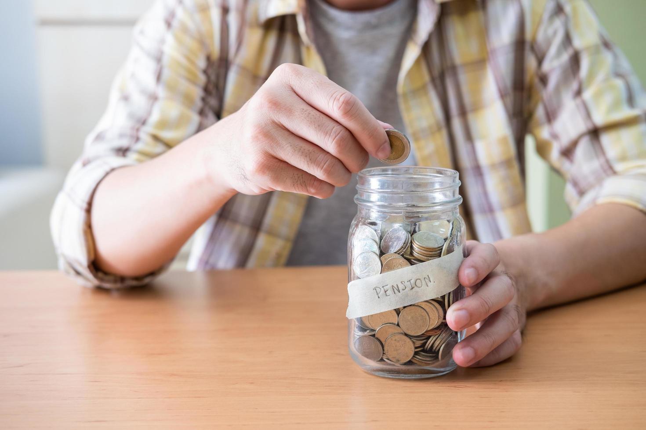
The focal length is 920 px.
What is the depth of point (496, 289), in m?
0.605
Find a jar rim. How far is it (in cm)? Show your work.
Pixel: (409, 188)
Endpoints: (357, 186), (458, 189)
Span in pixels = √((458 - 357)² + (189 - 186)²) = 101 px
Physical span ≈ 6.5 cm
Distance from the camera = focal length × physical span / span in pixels = 920 × 6.5 / 101 = 59.2 cm
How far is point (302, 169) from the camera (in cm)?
61.5
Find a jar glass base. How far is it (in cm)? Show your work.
Pixel: (412, 373)
Endpoints: (364, 370), (455, 369)
Span in pixels = √((455 - 364)² + (370 - 369)²) = 91 px
Physical span ≈ 5.9 cm
Distance from the camera = focal length × physical span / span in pixels = 920 × 5.9 / 91 = 59.6 cm
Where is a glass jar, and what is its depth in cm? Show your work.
Pixel: (405, 270)
Endpoints: (399, 377), (409, 166)
Span in pixels = √((409 - 399)² + (377 - 166)²) = 211 px
Physical span ≈ 13.4 cm
Distance from the camera = focal length × physical span / span in pixels = 920 × 13.4 / 211 = 58.4 cm
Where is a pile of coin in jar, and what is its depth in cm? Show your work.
Pixel: (411, 320)
Endpoints: (402, 223), (406, 365)
Span in pixels = √((406 - 402)² + (365 - 223)²) = 142 px
Physical span ≈ 8.9 cm
Distance from the camera = focal length × physical span / span in pixels = 920 × 8.9 / 142 = 57.7 cm
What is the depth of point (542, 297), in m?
0.726
